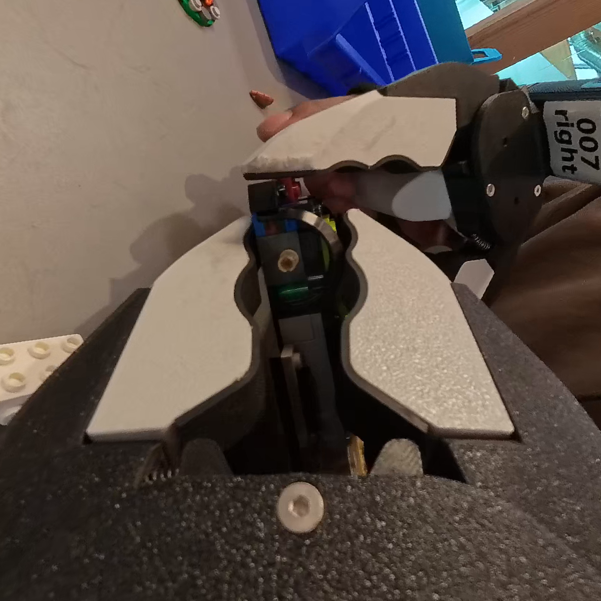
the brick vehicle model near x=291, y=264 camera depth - 0.11 m
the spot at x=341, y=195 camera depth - 0.18 m
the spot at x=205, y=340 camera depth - 0.08 m
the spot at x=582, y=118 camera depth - 0.15 m
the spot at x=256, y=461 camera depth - 0.12 m
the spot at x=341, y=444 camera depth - 0.12 m
